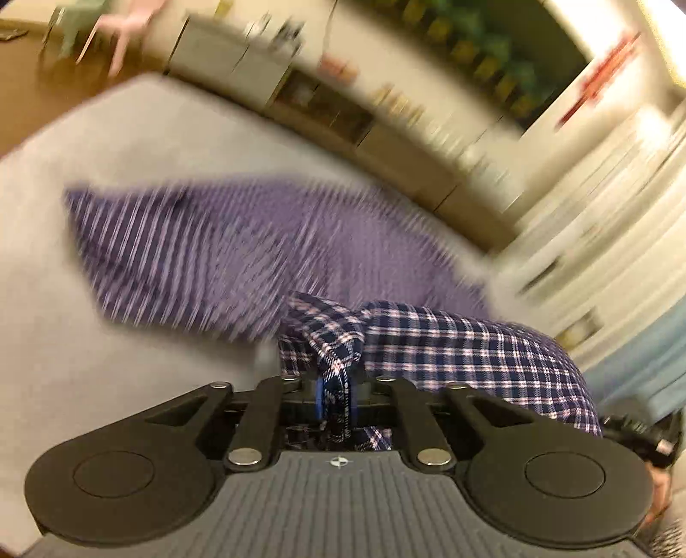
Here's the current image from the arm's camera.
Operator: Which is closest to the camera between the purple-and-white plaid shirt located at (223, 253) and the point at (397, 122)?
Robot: purple-and-white plaid shirt located at (223, 253)
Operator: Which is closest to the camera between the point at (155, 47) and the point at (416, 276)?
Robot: point at (416, 276)
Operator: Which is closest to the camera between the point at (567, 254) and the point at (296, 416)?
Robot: point at (296, 416)
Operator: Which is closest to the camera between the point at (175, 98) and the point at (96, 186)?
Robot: point at (96, 186)
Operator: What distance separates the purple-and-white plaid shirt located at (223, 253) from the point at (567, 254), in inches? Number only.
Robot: 88.4
